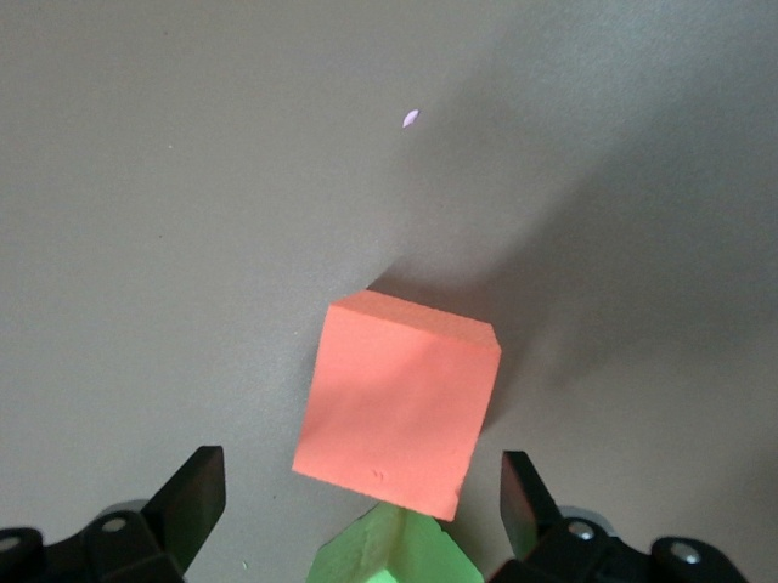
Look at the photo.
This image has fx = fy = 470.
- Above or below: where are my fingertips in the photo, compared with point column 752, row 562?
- Above
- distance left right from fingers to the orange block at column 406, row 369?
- Right: 15 mm
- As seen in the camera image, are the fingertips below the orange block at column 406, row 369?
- Yes
